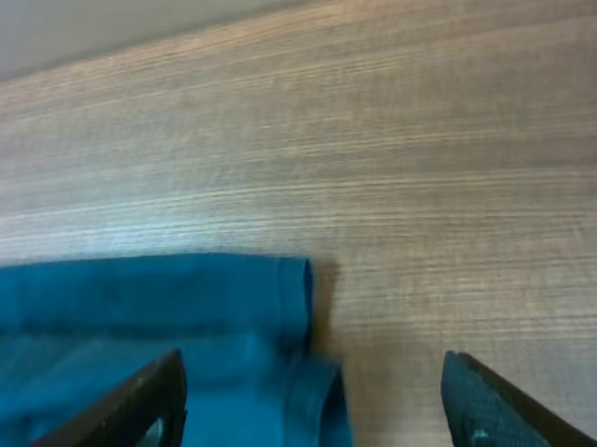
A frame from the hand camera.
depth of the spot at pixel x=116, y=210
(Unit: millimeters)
219 mm or so.
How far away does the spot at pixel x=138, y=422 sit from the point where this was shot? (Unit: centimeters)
Close to 7.1 cm.
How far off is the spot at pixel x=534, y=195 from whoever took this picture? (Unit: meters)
I'd estimate 0.157 m.
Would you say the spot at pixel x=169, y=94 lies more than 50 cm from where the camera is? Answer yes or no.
No.
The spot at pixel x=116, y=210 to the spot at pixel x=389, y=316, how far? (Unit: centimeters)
Around 15.1 cm.
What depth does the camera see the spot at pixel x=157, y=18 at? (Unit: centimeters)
It's 22.5 cm away.
